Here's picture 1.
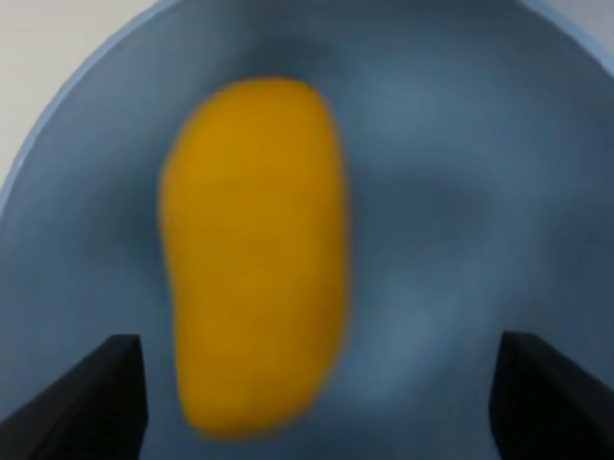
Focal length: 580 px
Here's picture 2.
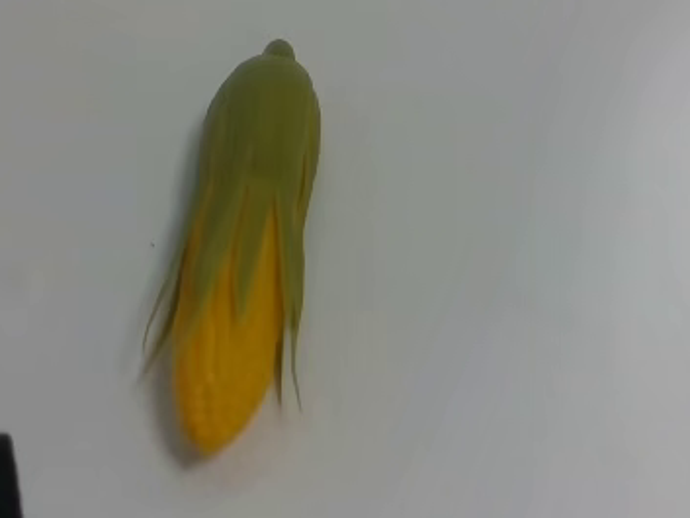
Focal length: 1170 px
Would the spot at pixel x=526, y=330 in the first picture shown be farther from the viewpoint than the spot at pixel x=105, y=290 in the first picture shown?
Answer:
Nope.
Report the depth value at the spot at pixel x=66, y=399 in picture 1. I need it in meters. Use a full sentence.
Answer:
The distance from the camera to the spot at pixel x=66, y=399 in picture 1 comes out to 0.090 meters.
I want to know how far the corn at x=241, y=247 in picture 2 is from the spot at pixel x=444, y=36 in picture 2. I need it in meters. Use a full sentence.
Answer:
The real-world distance between the corn at x=241, y=247 in picture 2 and the spot at pixel x=444, y=36 in picture 2 is approximately 0.184 meters.
